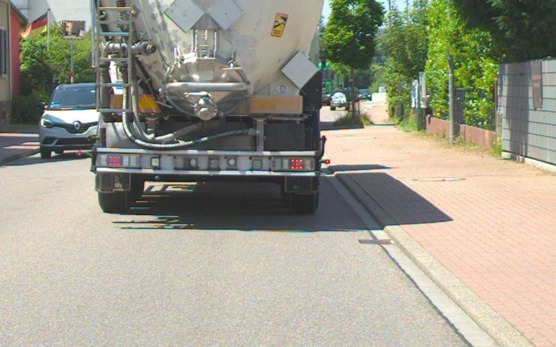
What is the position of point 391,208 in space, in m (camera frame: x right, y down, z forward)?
(1.34, 0.41, 23.96)

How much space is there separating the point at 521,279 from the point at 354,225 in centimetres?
606

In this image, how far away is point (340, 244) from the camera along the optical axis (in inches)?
762

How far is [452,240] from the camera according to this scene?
63.3 ft

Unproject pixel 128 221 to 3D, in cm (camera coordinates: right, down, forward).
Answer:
(-159, 50, 2162)

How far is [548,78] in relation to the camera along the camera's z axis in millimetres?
34232

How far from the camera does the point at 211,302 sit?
14.0 m

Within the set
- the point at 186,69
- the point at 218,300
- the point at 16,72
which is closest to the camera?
the point at 218,300

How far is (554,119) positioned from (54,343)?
22.7 meters

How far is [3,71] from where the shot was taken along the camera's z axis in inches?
2558

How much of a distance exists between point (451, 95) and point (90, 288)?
43225mm

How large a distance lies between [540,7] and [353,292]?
20160 millimetres

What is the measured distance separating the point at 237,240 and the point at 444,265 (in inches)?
132

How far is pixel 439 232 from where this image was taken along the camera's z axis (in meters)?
20.4

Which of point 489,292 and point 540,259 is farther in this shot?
point 540,259

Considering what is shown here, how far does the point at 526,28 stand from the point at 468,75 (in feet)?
36.7

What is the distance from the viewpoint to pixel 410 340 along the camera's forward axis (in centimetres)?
1198

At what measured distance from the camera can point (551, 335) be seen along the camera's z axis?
39.2 feet

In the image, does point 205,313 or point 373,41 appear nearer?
point 205,313

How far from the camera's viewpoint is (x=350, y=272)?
1635cm

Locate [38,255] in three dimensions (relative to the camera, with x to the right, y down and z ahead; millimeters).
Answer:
(-2063, 700, 17550)

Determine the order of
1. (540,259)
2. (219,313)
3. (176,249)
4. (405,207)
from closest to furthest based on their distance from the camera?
(219,313) → (540,259) → (176,249) → (405,207)

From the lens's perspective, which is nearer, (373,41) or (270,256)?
(270,256)
